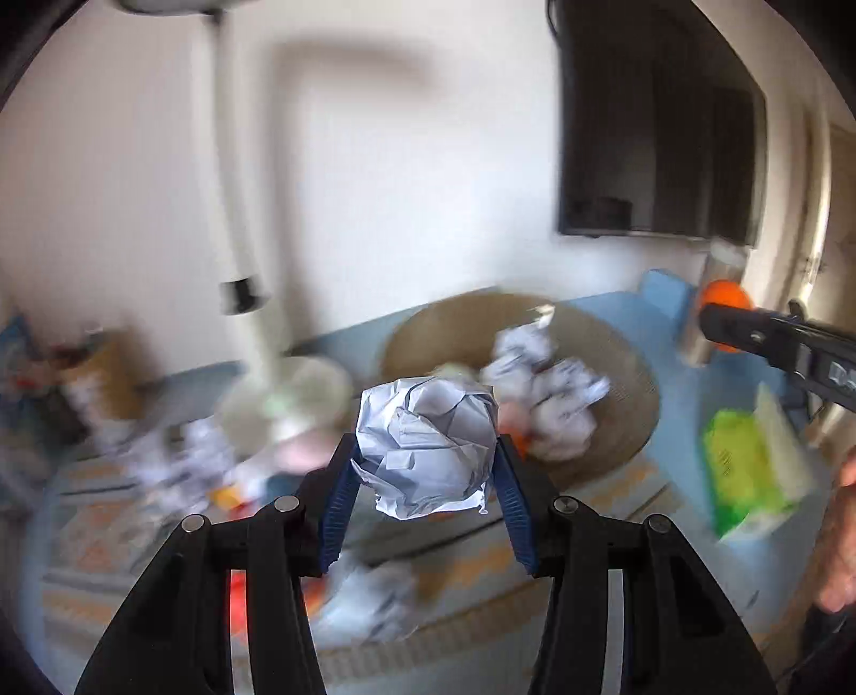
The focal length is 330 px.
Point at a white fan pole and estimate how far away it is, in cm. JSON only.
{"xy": [236, 225], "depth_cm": 25.3}
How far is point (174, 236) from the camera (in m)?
0.28
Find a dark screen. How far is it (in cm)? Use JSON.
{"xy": [658, 123], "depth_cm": 28.6}
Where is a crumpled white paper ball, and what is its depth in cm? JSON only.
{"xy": [426, 447], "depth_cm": 10.1}
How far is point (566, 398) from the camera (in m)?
0.28
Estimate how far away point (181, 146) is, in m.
0.23
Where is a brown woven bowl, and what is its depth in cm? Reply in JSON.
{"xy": [632, 375], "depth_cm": 29.2}
